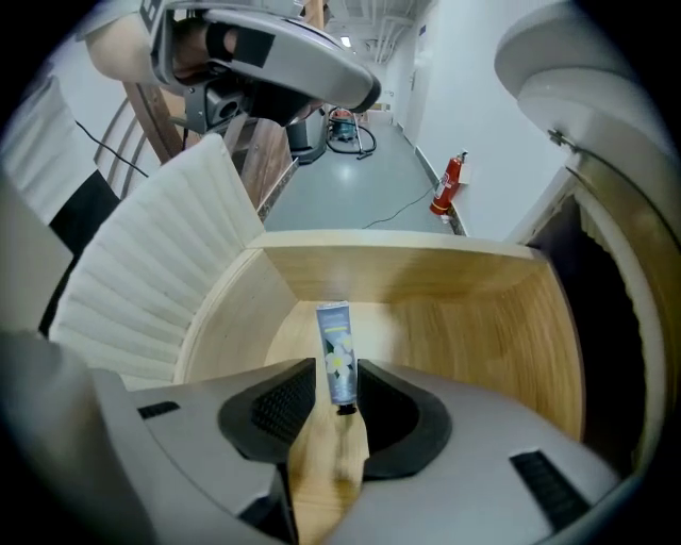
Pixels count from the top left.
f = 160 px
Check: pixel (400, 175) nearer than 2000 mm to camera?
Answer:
Yes
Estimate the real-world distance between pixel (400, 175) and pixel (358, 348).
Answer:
1785 mm
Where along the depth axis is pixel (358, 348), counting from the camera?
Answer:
169 mm
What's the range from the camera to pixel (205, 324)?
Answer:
84 mm
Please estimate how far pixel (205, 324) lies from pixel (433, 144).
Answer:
2100 mm
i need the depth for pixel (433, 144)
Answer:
1195 mm
